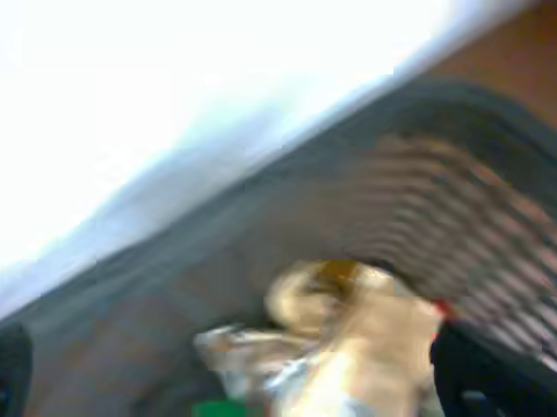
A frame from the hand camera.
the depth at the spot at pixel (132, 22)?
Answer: 0.301 m.
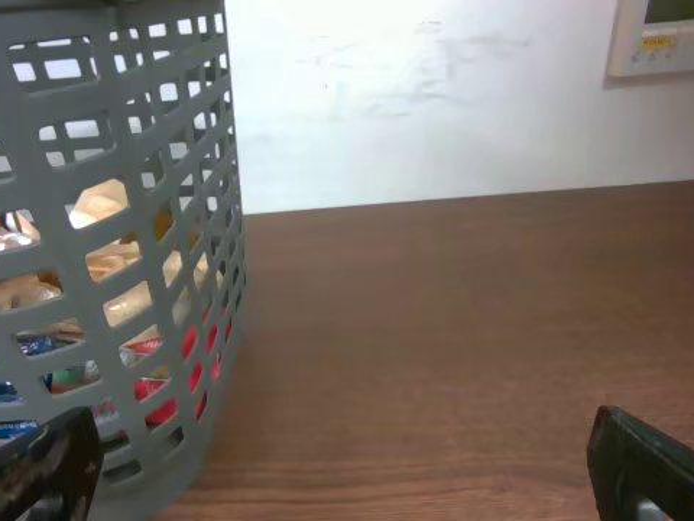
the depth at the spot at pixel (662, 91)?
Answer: 0.569 m.
